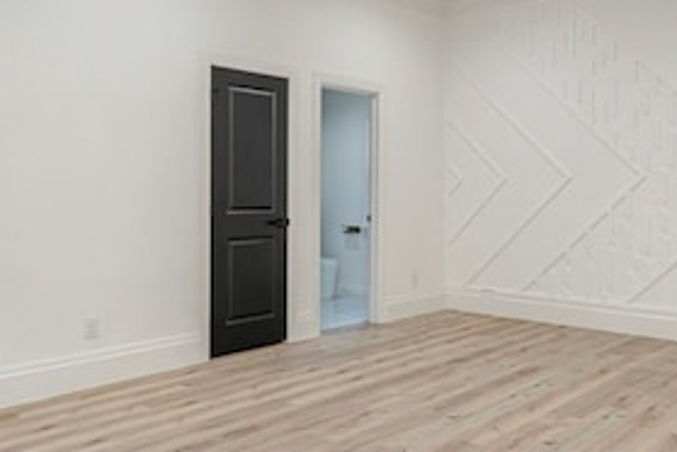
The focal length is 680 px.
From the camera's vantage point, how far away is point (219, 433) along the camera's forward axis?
353 centimetres

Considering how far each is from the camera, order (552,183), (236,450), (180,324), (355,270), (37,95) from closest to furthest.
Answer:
(236,450), (37,95), (180,324), (552,183), (355,270)

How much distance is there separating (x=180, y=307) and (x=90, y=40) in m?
1.89

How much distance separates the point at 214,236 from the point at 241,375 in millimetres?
1032

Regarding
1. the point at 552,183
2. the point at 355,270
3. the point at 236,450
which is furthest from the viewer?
the point at 355,270

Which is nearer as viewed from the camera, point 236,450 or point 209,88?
point 236,450

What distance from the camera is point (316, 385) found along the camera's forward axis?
4383 millimetres

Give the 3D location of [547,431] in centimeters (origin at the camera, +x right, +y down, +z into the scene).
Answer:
(107, 104, 349)

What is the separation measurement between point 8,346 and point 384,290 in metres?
3.39

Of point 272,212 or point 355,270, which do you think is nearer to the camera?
point 272,212

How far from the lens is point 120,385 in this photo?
175 inches

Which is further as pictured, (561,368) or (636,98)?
(636,98)

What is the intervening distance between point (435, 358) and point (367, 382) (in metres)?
0.82

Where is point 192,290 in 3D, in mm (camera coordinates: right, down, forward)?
(-1033, 449, 4943)

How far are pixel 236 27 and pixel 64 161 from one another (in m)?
1.70

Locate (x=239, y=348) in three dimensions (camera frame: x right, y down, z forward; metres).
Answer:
(-0.74, 0.91, 5.23)

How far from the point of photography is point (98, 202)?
14.4 ft

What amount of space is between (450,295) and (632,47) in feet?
9.83

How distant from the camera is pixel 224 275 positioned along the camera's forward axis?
201 inches

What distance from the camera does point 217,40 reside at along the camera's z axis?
502cm

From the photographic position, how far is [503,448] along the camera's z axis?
3.27 metres

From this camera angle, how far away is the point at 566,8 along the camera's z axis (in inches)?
241

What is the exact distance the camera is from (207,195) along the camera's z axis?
498 centimetres
